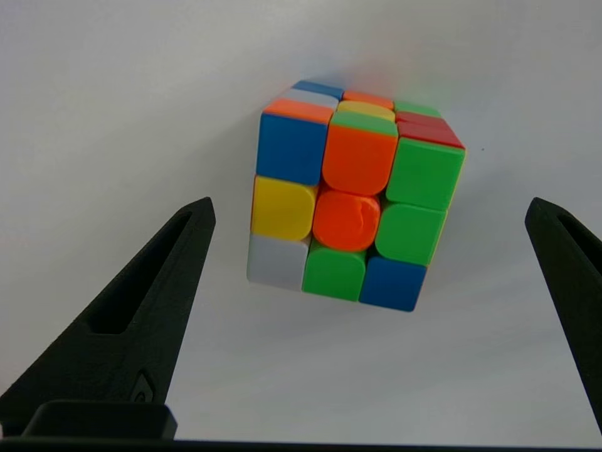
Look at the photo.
[INFO] lens-to-cube at (355, 198) distance: 128 mm
[INFO] lens-to-spot at (56, 371) distance: 68 mm
[INFO] lens-to-spot at (454, 111) distance: 163 mm
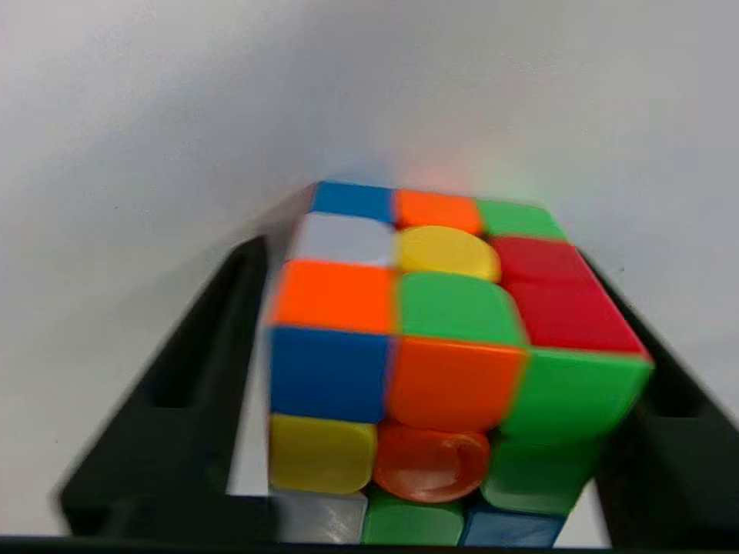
[INFO] lens-to-spot at (237, 229) distance: 125 mm
[INFO] lens-to-spot at (349, 146) distance: 119 mm
[INFO] lens-to-spot at (353, 151) distance: 119 mm
